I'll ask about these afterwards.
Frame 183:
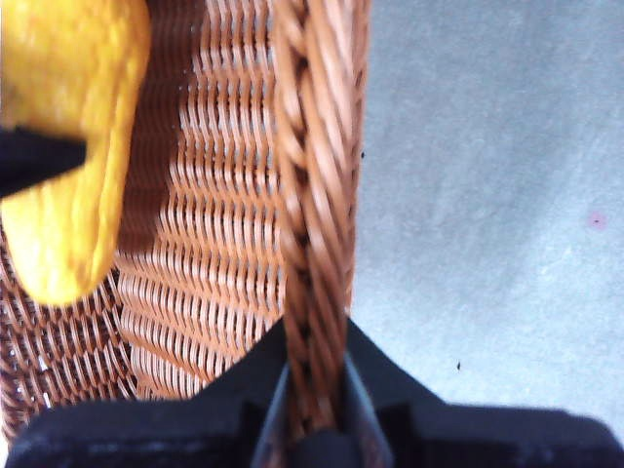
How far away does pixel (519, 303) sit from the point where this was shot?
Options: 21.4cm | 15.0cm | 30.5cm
30.5cm
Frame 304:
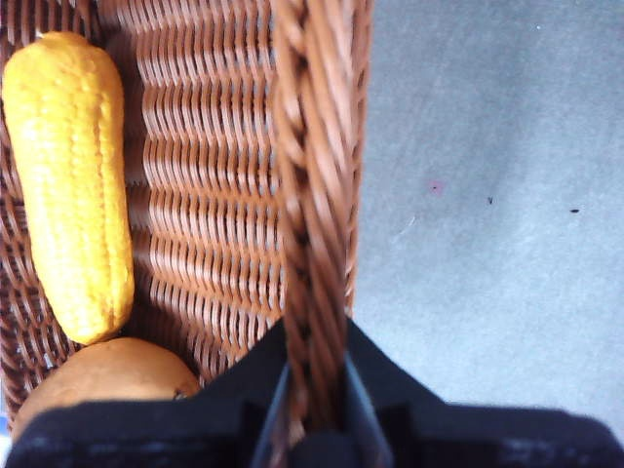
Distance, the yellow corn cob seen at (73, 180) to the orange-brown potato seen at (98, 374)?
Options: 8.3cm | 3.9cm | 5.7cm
8.3cm
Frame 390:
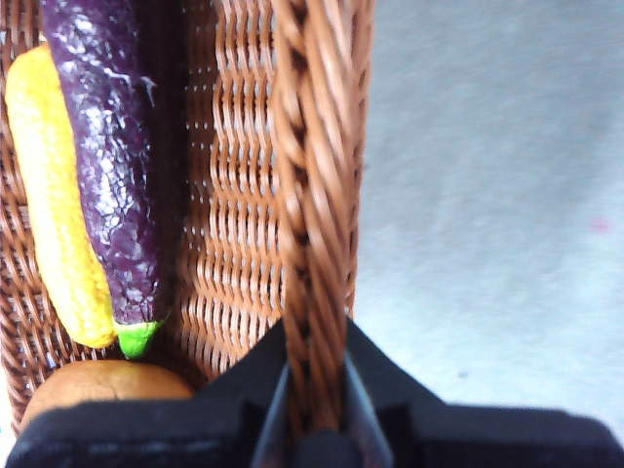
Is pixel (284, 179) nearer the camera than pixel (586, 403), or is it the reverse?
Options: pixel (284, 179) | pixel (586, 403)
pixel (284, 179)
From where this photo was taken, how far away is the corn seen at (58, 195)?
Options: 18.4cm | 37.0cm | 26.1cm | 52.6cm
18.4cm
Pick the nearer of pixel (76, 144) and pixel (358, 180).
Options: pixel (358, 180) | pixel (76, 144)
pixel (76, 144)
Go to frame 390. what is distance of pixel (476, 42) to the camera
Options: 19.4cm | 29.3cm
29.3cm
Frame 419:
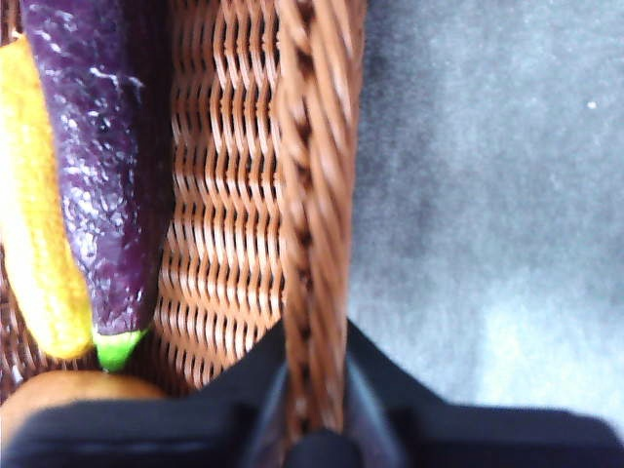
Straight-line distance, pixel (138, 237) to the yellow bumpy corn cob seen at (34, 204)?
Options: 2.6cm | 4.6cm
4.6cm
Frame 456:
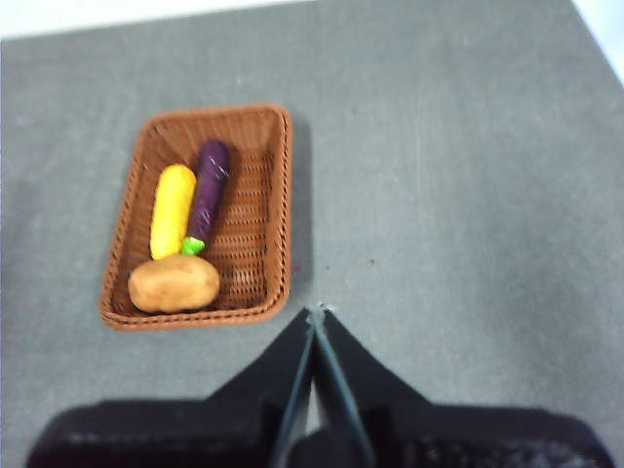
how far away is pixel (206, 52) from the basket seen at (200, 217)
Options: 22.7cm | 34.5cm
34.5cm
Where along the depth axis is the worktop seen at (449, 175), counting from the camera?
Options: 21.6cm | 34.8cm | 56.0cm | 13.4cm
56.0cm
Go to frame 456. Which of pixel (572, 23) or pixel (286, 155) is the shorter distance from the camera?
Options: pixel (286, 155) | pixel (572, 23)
pixel (286, 155)
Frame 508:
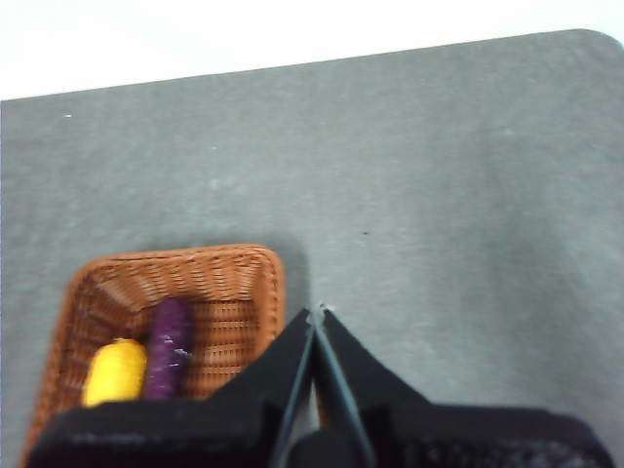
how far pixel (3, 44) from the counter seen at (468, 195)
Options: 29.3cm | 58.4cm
58.4cm
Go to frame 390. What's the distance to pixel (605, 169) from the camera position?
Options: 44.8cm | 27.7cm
27.7cm
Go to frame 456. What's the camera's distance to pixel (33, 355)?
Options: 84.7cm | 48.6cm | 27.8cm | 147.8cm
48.6cm
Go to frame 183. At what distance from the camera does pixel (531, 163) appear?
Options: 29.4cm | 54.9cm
29.4cm
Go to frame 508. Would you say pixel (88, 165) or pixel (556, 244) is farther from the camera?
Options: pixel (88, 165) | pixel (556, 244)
pixel (88, 165)
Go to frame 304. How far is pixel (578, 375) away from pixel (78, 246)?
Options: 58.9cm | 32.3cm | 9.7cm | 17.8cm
32.3cm
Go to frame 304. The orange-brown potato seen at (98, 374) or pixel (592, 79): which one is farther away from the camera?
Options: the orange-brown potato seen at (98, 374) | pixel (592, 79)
pixel (592, 79)
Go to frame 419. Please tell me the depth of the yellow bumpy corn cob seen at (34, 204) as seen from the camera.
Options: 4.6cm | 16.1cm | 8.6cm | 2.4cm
16.1cm
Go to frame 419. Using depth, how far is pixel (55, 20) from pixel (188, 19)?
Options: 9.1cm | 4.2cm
4.2cm
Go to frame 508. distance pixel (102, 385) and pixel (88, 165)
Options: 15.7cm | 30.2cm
30.2cm
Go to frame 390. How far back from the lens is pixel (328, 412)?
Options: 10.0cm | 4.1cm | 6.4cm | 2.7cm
10.0cm
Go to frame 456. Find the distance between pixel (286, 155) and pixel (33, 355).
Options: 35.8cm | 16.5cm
35.8cm
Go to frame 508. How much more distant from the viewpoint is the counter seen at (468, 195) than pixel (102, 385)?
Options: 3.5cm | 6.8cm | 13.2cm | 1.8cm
13.2cm
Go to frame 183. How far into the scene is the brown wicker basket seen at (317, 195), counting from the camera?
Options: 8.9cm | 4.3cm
8.9cm
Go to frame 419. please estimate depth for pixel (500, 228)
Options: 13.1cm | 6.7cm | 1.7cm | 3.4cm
13.1cm
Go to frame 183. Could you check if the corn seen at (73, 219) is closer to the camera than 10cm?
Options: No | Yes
No
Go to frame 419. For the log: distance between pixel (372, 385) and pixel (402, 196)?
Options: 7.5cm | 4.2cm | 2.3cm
7.5cm
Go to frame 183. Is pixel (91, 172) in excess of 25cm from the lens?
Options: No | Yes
No
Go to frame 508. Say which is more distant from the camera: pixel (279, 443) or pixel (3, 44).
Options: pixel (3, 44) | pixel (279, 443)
pixel (3, 44)
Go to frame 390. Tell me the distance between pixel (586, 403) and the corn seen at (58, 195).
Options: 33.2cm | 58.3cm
33.2cm
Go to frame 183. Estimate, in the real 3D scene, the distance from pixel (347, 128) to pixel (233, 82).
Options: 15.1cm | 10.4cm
10.4cm
